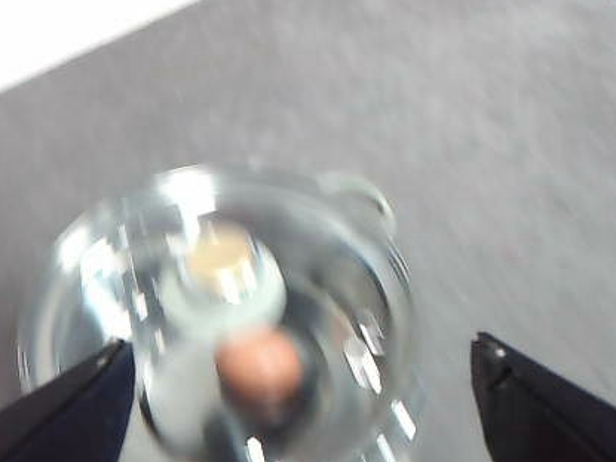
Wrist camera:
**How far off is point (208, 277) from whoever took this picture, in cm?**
Around 36.2 cm.

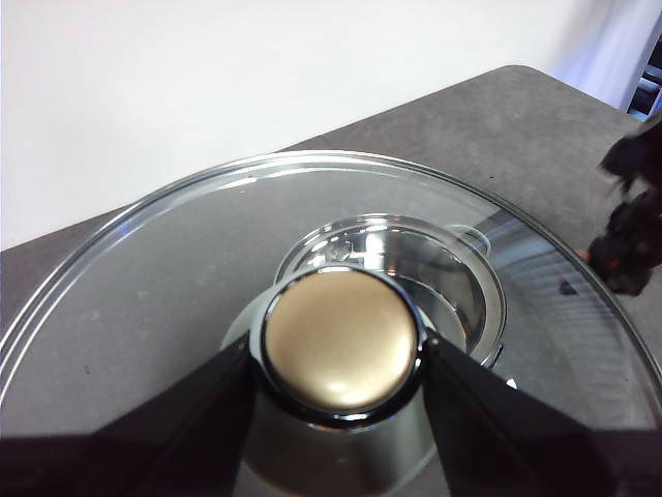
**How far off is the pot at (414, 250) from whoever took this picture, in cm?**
Around 54.0 cm.

